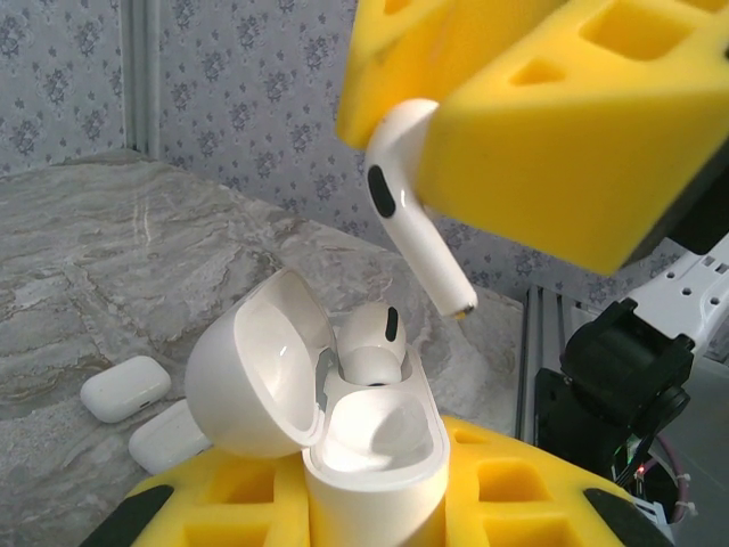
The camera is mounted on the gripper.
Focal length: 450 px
<question>Give me the range from the camera to the open white case at (376, 462).
[A] 4cm [B] 6cm [C] 3cm</question>
<answer>[B] 6cm</answer>
<question>Give me the range from the camera to the spot at pixel (296, 513).
[A] 10cm [B] 6cm</question>
<answer>[B] 6cm</answer>
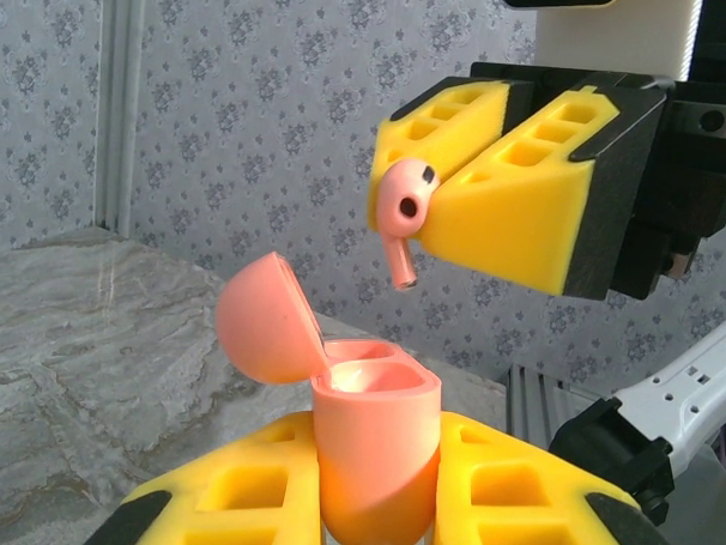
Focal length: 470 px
<question>Give me the range from the camera to the pink-orange charging case at (375, 441). I need it in cm. No need to be exact.</question>
<answer>7cm</answer>
<question>Give me the range from the camera to the spot at pixel (84, 343).
[A] 52cm [B] 25cm</question>
<answer>[A] 52cm</answer>
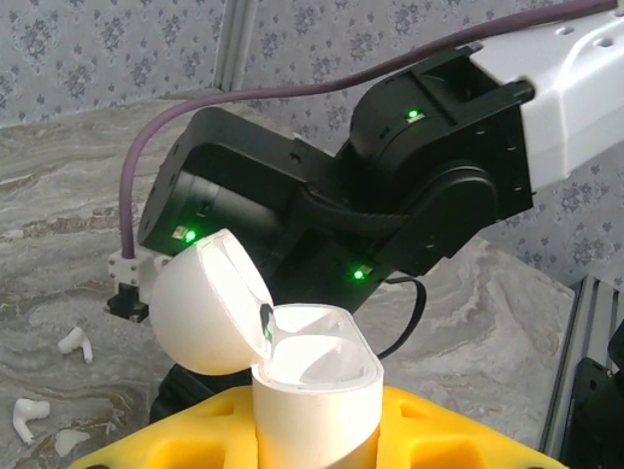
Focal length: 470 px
<question>Give me the range from the camera to the spot at pixel (192, 56).
[A] 49cm [B] 28cm [C] 85cm</question>
<answer>[C] 85cm</answer>
<question>Give me the range from the camera to the spot at pixel (82, 113).
[A] 68cm [B] 35cm</question>
<answer>[A] 68cm</answer>
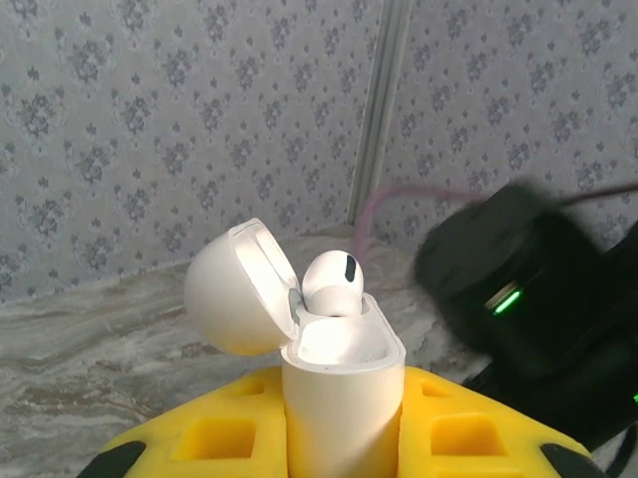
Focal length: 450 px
<question>Give me the range from the camera to the seated earbud at (331, 283).
[A] 4cm [B] 9cm</question>
<answer>[B] 9cm</answer>
<question>Give me the range from the camera to the lid at (232, 298).
[A] 7cm [B] 13cm</question>
<answer>[A] 7cm</answer>
